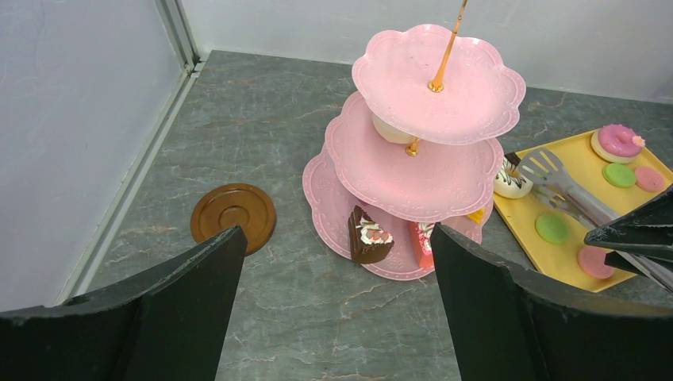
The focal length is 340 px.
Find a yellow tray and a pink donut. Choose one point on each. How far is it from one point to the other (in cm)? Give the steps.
Yellow tray: pixel (552, 257), depth ~ 45.4 cm
Pink donut: pixel (622, 144), depth ~ 53.4 cm
Gap across the image ~ 22.8 cm
Depth gap = 53.4 - 45.4 = 8.0 cm
Total distance = sqrt(gap across the image**2 + depth gap**2) = sqrt(22.8**2 + 8.0**2) = 24.2 cm
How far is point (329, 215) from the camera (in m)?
0.462
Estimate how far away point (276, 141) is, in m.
0.540
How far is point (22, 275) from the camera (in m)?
0.387
